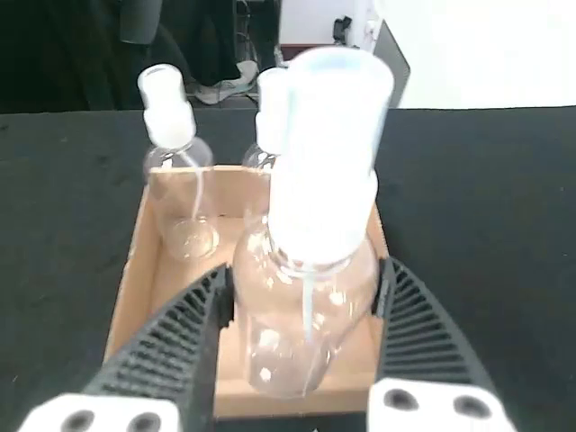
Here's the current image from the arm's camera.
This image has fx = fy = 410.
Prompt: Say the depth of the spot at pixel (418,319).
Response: 103 millimeters

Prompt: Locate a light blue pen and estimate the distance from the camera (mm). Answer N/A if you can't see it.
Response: N/A

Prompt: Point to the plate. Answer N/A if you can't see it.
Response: N/A

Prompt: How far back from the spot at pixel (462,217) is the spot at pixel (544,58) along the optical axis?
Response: 210 millimeters

